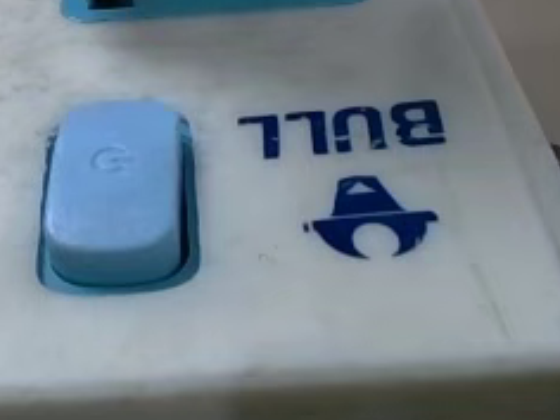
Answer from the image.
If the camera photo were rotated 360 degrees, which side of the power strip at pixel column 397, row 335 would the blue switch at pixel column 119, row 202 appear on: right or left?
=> Left.
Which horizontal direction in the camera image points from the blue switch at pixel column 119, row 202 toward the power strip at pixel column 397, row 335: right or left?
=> Right.
